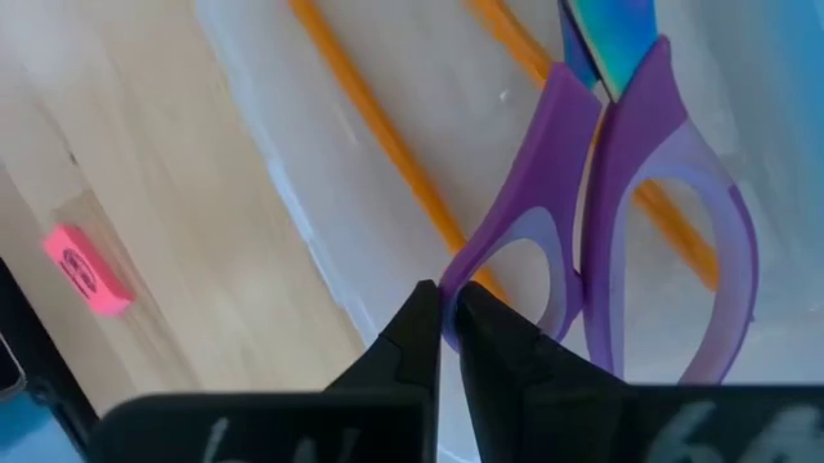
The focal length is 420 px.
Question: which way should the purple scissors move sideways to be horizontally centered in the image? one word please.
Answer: left

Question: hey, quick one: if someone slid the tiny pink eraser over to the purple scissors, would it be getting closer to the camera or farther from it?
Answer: closer

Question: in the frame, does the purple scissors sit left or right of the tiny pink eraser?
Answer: right

